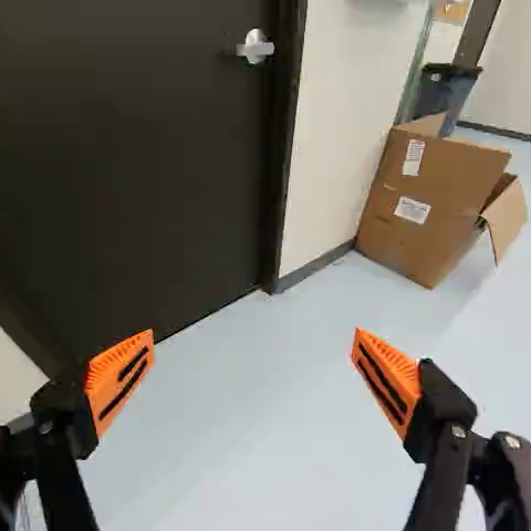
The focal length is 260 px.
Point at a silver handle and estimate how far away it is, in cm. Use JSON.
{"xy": [254, 47], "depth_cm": 69.7}
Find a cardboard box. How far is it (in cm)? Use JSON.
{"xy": [437, 195], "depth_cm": 119.8}
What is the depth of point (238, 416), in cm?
95.7
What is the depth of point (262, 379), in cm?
105.7
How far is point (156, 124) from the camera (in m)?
0.76
